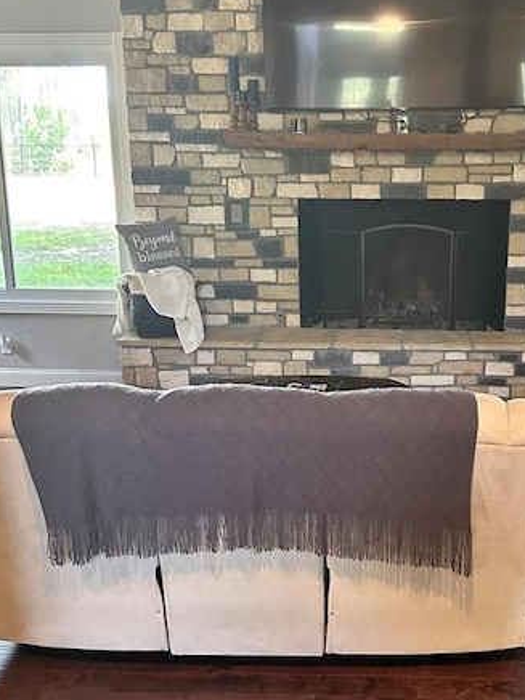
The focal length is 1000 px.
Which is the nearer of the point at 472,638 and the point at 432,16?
the point at 472,638

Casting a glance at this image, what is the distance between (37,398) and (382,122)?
384 cm

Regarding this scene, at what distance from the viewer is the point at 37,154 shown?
6.85 m

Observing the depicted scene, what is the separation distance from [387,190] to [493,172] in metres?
0.65

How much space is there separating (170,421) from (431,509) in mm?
787

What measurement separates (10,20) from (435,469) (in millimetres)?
4943

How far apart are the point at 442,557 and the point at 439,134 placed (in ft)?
12.1

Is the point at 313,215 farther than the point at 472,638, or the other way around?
the point at 313,215

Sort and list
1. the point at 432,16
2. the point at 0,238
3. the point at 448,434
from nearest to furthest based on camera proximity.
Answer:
the point at 448,434, the point at 432,16, the point at 0,238

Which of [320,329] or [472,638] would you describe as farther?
[320,329]

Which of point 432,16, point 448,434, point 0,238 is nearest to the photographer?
point 448,434

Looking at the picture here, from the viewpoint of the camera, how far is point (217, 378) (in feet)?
20.8

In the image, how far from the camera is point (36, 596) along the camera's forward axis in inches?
125

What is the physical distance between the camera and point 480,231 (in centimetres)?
635

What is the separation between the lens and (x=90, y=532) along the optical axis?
2984mm

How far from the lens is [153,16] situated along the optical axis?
20.4 ft

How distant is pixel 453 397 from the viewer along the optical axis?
9.20 ft

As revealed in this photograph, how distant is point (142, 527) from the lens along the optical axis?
297cm

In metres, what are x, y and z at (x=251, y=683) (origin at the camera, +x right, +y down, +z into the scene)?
(-0.04, 1.04, 3.07)

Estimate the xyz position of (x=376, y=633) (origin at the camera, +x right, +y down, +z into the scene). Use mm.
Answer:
(353, 882, 3038)

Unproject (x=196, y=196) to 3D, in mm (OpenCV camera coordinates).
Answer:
(-399, -943, 6384)

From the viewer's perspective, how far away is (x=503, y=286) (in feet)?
20.8

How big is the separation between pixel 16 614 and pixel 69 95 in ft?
14.2
